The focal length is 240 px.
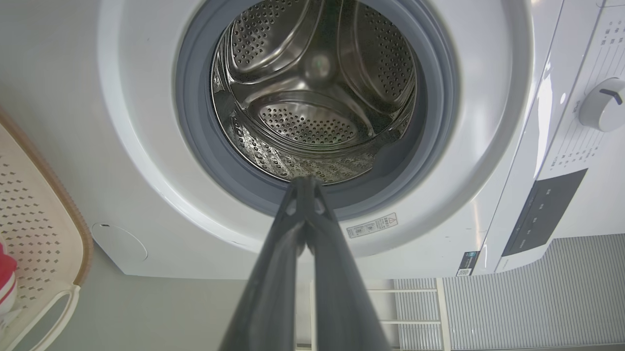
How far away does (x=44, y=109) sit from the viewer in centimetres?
30.3

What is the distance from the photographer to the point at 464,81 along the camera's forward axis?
0.27 meters

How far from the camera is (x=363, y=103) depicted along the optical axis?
0.68m

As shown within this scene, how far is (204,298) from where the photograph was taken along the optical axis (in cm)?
84.4

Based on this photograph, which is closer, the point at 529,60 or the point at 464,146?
the point at 529,60

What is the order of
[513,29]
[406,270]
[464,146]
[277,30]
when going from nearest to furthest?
1. [513,29]
2. [464,146]
3. [406,270]
4. [277,30]

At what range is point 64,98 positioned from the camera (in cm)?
29.1

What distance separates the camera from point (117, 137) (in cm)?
31.7

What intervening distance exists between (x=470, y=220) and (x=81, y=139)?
568 millimetres

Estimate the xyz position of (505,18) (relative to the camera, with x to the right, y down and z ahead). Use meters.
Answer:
(0.189, -0.154, 0.225)

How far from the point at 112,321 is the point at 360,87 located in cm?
81.3

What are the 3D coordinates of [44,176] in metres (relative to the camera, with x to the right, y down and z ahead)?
(-0.348, 0.001, 0.294)

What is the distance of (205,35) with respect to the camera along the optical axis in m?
0.26

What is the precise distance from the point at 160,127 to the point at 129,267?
359 millimetres

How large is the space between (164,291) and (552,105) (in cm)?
89.6

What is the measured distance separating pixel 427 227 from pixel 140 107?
441 mm

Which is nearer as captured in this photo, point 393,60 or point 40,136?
point 40,136

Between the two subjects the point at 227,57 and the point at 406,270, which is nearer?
the point at 406,270

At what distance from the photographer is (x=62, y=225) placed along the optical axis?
1.071 ft

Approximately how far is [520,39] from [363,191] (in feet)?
0.85

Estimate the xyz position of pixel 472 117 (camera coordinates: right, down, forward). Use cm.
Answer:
(19.1, -7.0, 28.7)

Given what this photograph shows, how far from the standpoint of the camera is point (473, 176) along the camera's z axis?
324mm

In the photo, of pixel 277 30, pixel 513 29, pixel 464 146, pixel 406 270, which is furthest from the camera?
pixel 277 30
